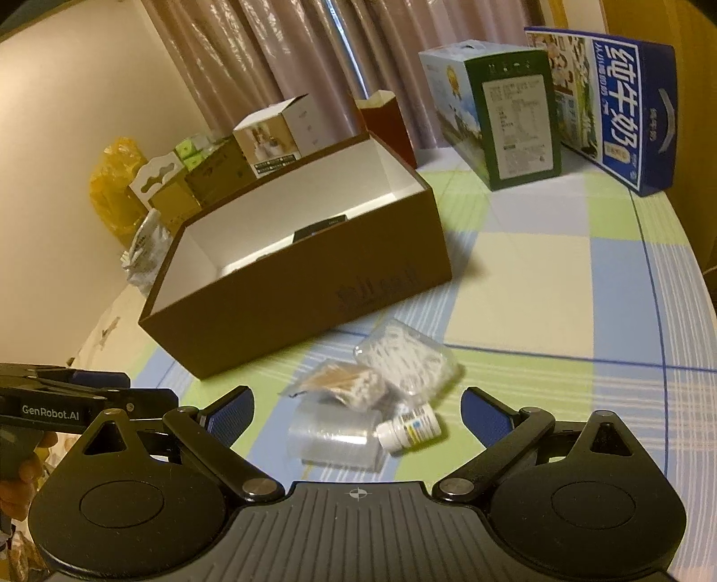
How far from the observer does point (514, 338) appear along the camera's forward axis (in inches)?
11.45

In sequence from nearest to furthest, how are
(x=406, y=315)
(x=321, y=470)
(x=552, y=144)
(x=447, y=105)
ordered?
(x=321, y=470) < (x=406, y=315) < (x=552, y=144) < (x=447, y=105)

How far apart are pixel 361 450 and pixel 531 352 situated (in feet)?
0.57

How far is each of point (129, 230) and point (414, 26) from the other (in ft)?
5.30

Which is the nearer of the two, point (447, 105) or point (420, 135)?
point (447, 105)

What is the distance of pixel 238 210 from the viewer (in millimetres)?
507

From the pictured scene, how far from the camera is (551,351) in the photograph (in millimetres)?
266

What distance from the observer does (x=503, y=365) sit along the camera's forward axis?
0.913 ft

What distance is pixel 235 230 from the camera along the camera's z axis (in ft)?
1.74

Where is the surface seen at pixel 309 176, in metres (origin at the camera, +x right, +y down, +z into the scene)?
(-0.076, -0.211, 0.495)

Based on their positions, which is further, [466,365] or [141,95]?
[141,95]

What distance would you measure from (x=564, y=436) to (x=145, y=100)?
2.18 m

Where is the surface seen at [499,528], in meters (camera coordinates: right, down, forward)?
(0.024, 0.037, 0.044)

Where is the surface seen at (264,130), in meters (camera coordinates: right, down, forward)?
(-0.183, -0.351, 0.573)

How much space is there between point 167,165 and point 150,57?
2.704 ft

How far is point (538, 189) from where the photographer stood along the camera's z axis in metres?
0.42

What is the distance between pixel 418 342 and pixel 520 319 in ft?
0.35

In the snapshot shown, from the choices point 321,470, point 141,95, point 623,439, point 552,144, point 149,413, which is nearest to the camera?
point 623,439

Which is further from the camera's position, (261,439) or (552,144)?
(552,144)

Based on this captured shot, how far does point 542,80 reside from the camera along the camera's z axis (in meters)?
0.32

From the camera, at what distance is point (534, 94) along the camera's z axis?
33.6cm

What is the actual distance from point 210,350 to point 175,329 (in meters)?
0.05

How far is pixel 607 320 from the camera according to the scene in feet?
0.85
